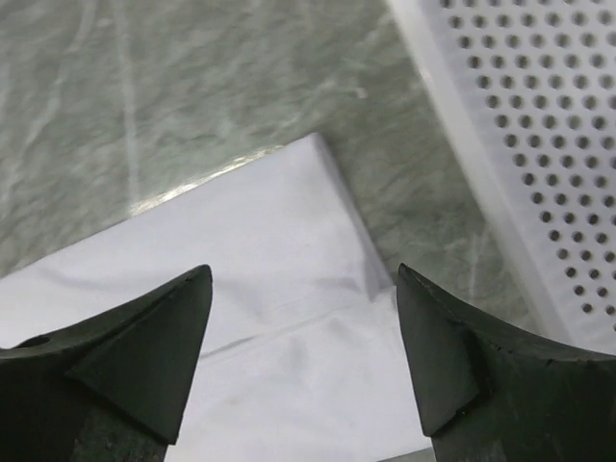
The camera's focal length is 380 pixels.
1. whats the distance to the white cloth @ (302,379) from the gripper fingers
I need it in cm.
14.4 centimetres from the fingertips.
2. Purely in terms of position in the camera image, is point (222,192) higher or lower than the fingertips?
Point (222,192) is higher in the camera image.
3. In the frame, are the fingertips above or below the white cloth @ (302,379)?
In the frame, the fingertips are above the white cloth @ (302,379).
